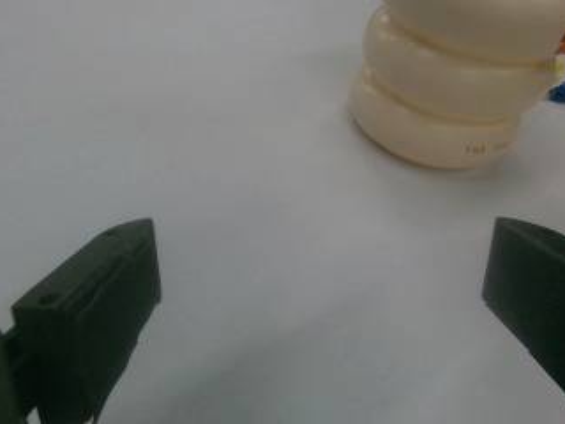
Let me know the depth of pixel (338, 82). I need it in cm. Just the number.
27.8
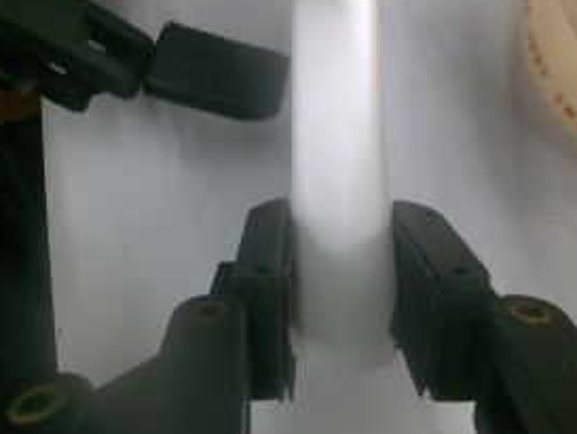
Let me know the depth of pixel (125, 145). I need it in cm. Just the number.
18.1
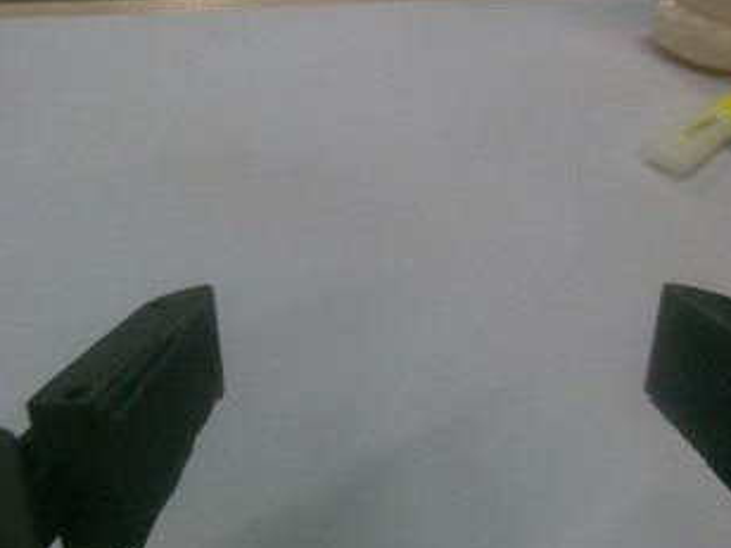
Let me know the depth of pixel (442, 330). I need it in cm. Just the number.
18.5
